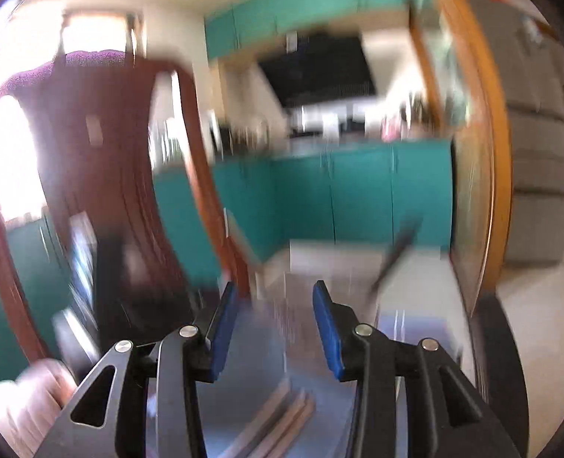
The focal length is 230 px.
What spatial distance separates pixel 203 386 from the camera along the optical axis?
272 millimetres

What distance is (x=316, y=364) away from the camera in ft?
0.849

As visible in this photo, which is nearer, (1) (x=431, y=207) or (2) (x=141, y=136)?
(2) (x=141, y=136)

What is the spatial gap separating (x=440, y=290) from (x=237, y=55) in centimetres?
225.6

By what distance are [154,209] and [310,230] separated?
140.7 cm

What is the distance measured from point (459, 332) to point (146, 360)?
1.089 m

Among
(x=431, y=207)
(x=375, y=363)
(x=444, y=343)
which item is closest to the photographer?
(x=375, y=363)

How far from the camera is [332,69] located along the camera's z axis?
4.588 ft

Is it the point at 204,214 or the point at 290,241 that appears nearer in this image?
the point at 204,214

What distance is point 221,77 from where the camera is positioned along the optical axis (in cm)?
166.4

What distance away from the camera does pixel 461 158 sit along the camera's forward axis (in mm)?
926

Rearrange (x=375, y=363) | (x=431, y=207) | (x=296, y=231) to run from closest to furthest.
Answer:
(x=375, y=363), (x=431, y=207), (x=296, y=231)

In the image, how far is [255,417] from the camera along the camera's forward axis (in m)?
0.219

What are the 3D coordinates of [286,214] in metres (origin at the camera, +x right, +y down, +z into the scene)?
(0.033, -0.108, 1.690)

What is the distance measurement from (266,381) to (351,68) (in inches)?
73.08

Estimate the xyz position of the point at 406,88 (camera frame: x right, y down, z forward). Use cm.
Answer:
(100.0, -112.1, 137.4)

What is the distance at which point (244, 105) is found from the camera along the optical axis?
2.025 metres

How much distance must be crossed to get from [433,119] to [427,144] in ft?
1.672

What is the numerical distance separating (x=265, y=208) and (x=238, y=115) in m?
1.045

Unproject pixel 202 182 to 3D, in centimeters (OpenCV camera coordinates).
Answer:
(-13.4, -7.8, 36.6)

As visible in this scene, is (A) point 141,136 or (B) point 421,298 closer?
(A) point 141,136

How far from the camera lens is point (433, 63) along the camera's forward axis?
96.5cm

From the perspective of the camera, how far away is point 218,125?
1204 millimetres
